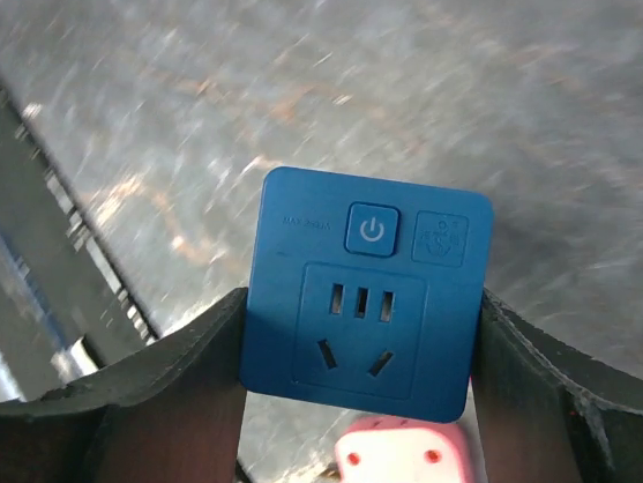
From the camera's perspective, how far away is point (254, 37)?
0.777 feet

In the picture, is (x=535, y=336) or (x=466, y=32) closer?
(x=535, y=336)

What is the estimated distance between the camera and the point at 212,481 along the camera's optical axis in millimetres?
106

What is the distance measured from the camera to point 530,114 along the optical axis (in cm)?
18.5

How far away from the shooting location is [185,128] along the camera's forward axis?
260 mm

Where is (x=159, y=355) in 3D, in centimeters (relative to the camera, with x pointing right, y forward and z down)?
(-3.0, 9.6, 2.1)

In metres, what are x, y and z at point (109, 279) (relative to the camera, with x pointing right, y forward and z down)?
(-0.120, 0.294, 0.021)

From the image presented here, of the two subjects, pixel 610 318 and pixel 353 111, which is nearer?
pixel 610 318

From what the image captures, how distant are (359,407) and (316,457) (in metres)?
0.14

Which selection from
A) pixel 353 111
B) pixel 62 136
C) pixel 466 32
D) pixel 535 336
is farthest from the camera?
pixel 62 136

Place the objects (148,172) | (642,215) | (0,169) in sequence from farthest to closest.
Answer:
(0,169)
(148,172)
(642,215)

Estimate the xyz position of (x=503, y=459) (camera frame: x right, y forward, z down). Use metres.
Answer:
(0.039, 0.102, 0.046)

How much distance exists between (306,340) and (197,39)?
7.32 inches

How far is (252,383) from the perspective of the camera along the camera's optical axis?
0.418 feet

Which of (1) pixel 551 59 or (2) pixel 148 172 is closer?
(1) pixel 551 59

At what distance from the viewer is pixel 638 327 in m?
0.17

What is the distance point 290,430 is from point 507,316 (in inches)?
6.57

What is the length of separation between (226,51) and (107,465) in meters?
0.22

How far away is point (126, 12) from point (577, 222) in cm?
24.6

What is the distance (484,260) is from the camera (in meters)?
0.12

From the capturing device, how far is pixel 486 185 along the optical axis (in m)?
0.20

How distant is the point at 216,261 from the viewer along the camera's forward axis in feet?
0.85

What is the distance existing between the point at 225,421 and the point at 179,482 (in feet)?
0.09
